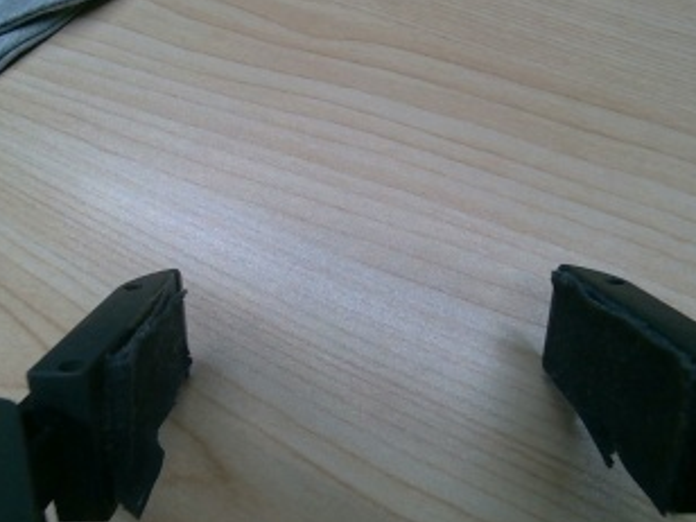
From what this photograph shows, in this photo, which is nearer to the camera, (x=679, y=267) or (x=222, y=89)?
(x=679, y=267)

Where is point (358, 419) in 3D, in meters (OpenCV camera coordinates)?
(0.002, 0.032, 0.100)

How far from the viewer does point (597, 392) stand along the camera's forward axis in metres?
0.077

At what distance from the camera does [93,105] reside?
13.7 cm

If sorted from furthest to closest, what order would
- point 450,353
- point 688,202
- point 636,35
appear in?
point 636,35 > point 688,202 > point 450,353

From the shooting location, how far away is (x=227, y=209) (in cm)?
12.1

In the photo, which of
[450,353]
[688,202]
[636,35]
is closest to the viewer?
[450,353]

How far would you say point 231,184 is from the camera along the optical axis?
0.411 feet

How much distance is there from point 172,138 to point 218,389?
0.071 meters

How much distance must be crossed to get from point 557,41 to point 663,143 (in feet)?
0.151

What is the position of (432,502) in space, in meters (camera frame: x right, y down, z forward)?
(0.016, 0.046, 0.093)

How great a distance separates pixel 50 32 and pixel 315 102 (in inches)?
3.54

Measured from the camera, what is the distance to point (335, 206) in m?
0.122

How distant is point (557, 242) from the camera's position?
12.0 centimetres

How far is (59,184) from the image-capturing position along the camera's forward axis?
0.124 metres

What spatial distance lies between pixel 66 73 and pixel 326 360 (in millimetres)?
118

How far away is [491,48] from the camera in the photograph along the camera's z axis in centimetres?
15.3

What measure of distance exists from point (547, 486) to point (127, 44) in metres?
0.164

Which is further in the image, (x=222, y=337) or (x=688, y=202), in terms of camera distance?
(x=688, y=202)

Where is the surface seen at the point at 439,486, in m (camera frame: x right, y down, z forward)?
(0.017, 0.043, 0.095)

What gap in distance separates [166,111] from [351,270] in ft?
0.237

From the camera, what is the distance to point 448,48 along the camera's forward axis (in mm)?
153
